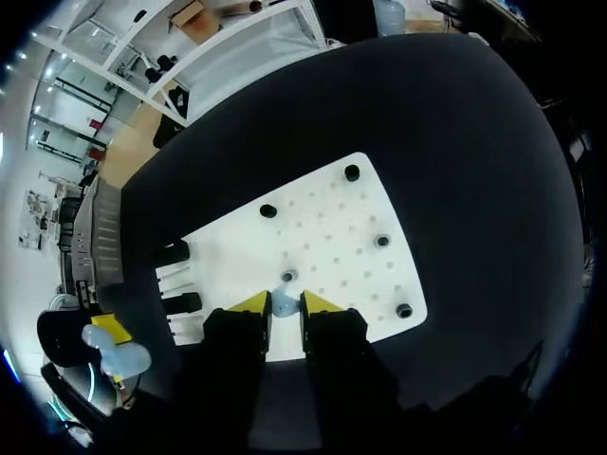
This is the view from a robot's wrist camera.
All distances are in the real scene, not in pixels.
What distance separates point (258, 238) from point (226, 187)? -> ~76 mm.
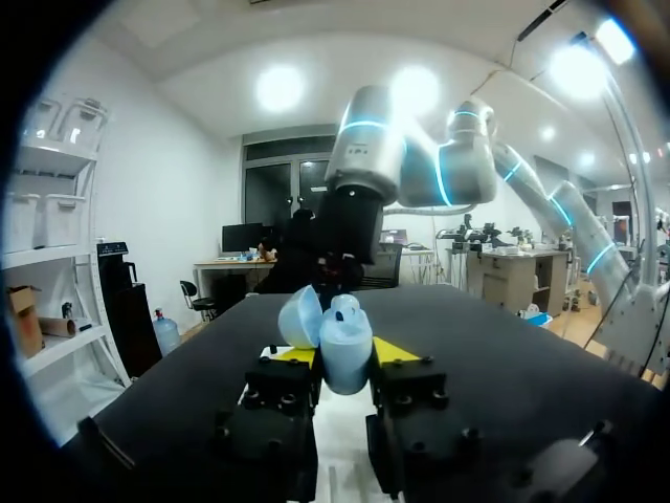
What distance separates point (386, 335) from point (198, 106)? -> ~2789 mm.
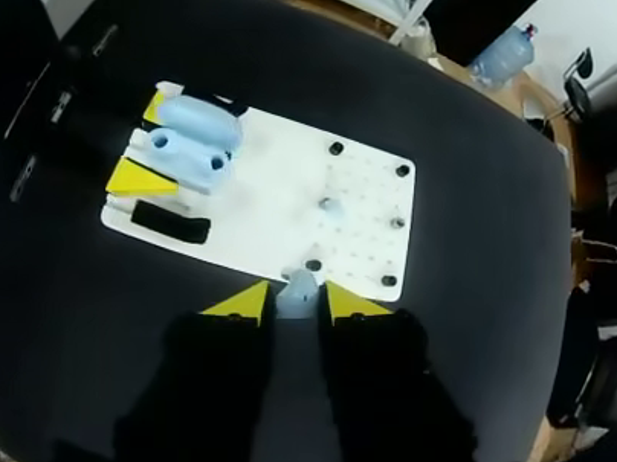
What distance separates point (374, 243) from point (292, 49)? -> ~242 mm.
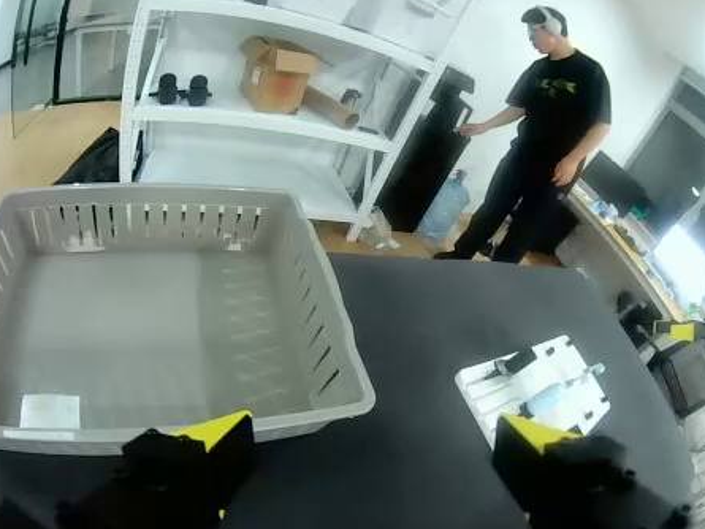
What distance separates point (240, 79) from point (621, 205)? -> ~2718 mm.
